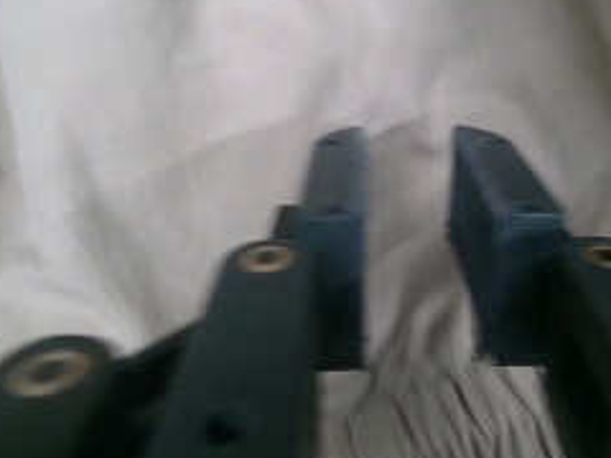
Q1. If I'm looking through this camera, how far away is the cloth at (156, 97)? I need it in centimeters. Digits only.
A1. 14.4

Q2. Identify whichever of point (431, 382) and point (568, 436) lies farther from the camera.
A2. point (431, 382)

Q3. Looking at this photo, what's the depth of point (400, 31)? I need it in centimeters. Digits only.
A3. 13.6

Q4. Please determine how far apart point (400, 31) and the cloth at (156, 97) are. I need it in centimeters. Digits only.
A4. 6.4

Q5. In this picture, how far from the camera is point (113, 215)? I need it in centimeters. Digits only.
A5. 14.7

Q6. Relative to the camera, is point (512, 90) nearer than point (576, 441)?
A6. no

